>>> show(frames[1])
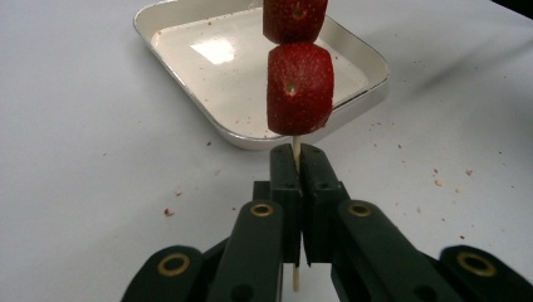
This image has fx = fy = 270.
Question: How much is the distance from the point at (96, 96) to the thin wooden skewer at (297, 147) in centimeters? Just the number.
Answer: 13.9

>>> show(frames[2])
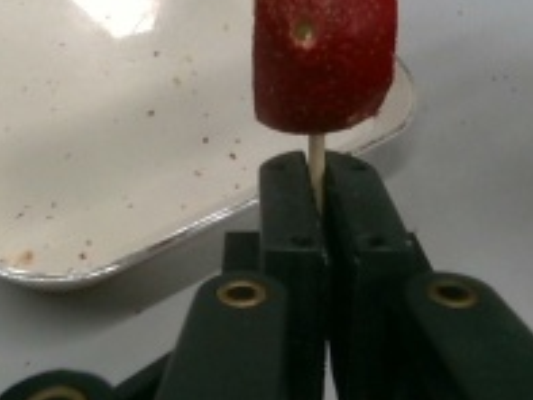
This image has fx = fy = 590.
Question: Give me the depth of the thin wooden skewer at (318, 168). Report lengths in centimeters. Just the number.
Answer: 9.5

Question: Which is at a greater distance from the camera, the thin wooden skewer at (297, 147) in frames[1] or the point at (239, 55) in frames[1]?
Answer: point at (239, 55) in frames[1]

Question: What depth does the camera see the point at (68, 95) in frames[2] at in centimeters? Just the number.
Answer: 17.5

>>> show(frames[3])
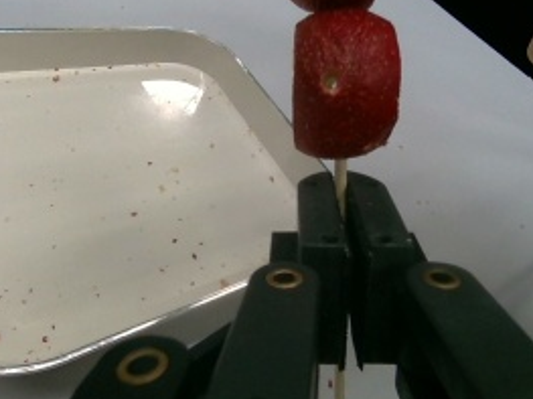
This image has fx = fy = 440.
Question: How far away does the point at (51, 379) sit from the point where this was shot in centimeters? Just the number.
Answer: 13.1

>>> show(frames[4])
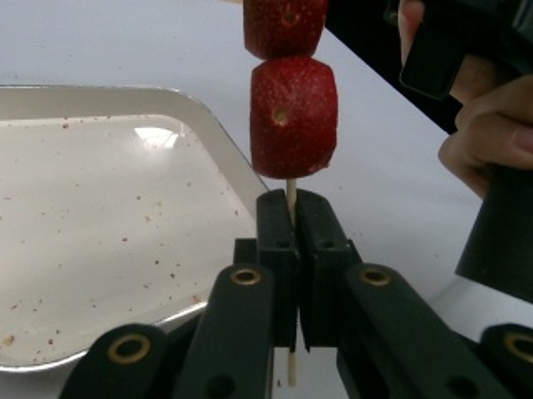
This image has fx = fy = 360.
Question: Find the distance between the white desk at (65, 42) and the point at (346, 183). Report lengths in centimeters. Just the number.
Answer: 23.5

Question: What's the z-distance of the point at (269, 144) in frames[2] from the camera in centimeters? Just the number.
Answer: 18.4

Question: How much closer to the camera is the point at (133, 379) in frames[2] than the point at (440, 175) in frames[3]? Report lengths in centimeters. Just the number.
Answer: 18.9

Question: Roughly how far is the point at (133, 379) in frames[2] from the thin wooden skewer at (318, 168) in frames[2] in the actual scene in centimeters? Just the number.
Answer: 4.4

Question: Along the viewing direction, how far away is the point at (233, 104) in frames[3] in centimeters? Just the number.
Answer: 23.3

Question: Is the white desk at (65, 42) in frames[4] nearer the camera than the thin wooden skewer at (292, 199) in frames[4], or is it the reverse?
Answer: thin wooden skewer

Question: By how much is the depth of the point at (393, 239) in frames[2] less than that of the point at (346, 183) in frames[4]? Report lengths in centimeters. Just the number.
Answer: 20.4

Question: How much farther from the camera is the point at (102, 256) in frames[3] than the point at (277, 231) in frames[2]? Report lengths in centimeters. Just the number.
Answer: 7.6

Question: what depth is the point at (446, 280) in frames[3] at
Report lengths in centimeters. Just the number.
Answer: 6.9

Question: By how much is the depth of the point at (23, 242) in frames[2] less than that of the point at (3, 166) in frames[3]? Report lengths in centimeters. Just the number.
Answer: 2.4

